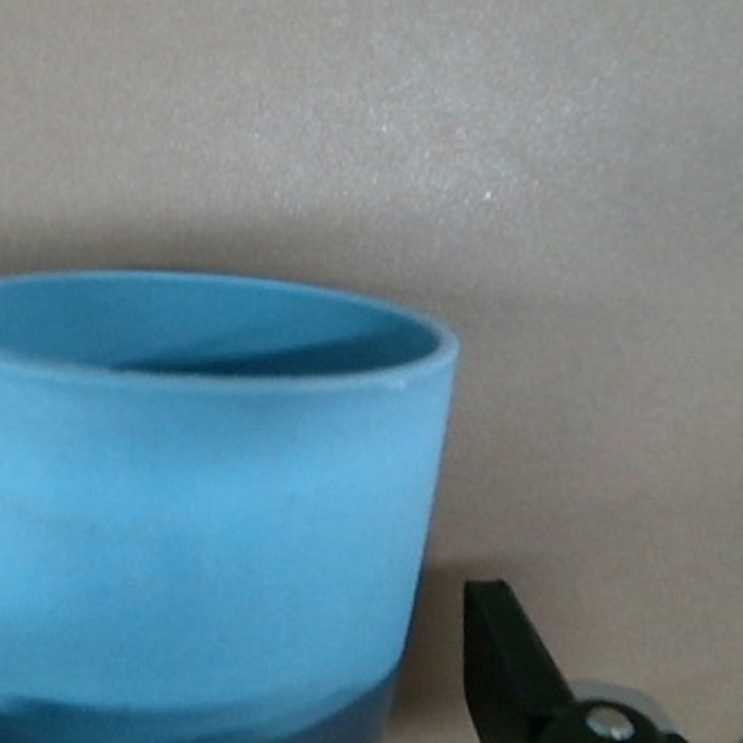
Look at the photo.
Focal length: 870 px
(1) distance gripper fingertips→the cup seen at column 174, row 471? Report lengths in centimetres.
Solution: ~7.3 centimetres.
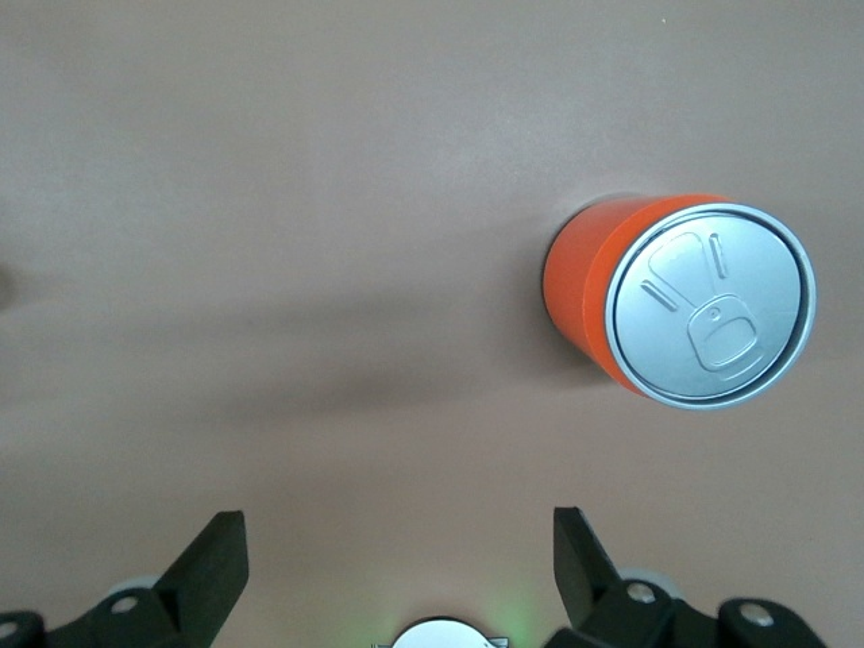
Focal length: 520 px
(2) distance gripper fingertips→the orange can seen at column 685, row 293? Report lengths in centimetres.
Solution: ~33.2 centimetres.
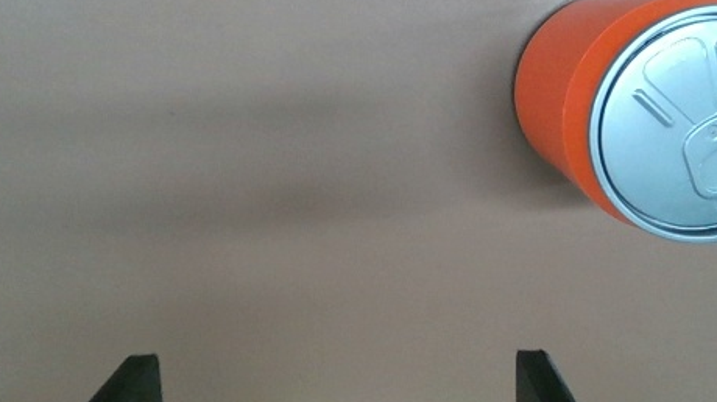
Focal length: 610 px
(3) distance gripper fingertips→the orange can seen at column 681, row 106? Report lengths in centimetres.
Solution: ~33.8 centimetres.
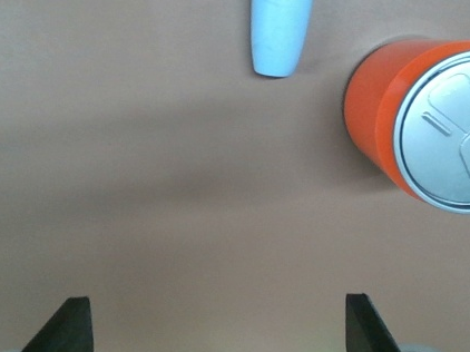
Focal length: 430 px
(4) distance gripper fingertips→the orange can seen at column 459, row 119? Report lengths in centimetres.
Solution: ~34.8 centimetres.
